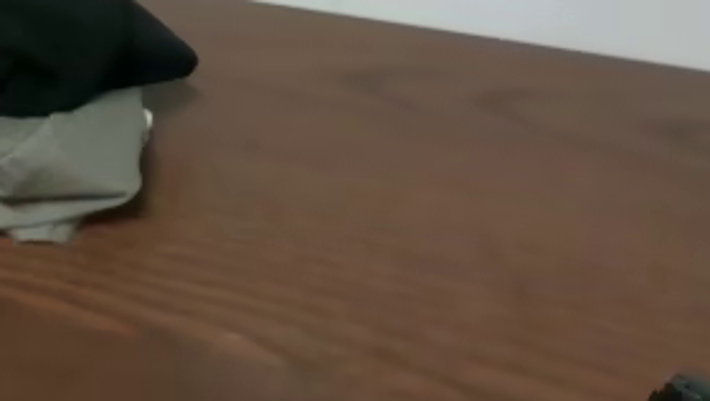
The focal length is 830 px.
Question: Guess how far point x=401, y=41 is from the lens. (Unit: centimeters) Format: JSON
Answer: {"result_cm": 59.0}

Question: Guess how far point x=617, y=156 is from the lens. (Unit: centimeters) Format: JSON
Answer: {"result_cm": 49.7}

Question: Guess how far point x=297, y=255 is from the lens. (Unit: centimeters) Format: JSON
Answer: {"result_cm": 38.5}

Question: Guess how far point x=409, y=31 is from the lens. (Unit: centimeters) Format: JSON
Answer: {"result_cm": 60.4}

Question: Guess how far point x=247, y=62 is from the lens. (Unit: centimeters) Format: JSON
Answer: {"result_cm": 53.4}

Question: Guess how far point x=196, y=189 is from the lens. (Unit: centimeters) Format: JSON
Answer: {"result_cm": 41.4}

